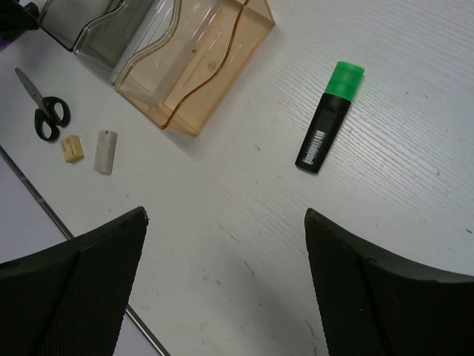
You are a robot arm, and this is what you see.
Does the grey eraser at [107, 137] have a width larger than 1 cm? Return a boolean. true
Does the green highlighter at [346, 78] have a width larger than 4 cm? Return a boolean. false
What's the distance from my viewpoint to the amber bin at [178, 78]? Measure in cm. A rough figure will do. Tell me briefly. The amber bin at [178, 78] is at a depth of 35 cm.
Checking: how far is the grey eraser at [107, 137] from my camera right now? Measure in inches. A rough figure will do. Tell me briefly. Along the camera's viewing axis, the grey eraser at [107, 137] is 14 in out.
